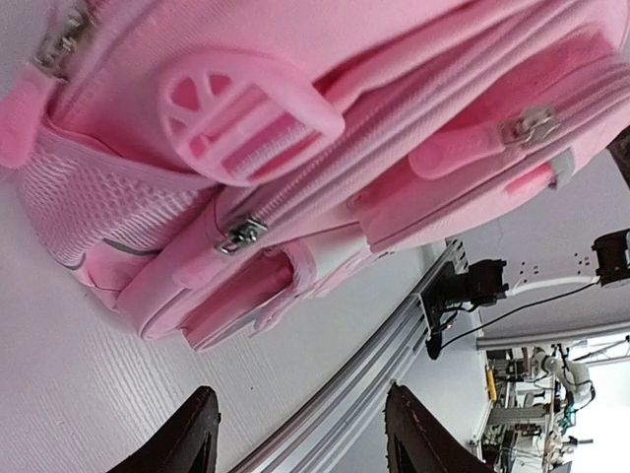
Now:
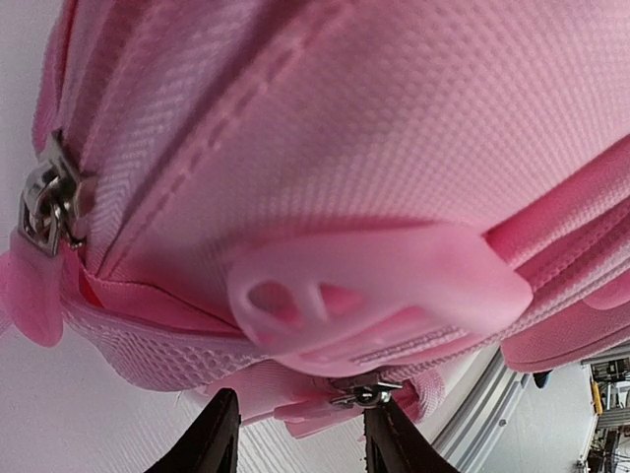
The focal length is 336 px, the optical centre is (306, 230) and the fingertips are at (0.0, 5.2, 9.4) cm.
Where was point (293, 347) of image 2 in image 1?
[190, 128]
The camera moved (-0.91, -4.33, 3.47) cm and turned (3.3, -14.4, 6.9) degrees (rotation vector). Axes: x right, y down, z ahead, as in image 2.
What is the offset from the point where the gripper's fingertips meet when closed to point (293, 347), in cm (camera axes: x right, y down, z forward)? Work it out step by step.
Match in image 1: (190, 128)
Lens distortion: small
Corrected for the turn = (190, 128) rotated by (-3.3, 14.4, -6.9) degrees = (270, 163)
Parallax in y = 163 - 347 = -184 px
Pixels from centre = 163 - 230 = -67 px
Depth = (focal length * move down - pixels from centre * move ahead) / parallax = (336 * (-4.33) - (-67) * 3.47) / (-184) = (-1454.88 - (-232.49)) / (-184) = -1222.39 / (-184) = 6.6 cm
Right of the camera = (x - centre x) * depth / focal length = (293 - 306) * 6.6 / 336 = -0.3 cm
Down from the camera = (y - centre y) * depth / focal length = (347 - 230) * 6.6 / 336 = 2.3 cm
From the fingertips = (right, down, depth) - fingertips = (-0.3, 2.3, 6.6) - (0.0, 5.2, 9.4) = (-0.3, -2.9, -2.8) cm
Between the fingers? no
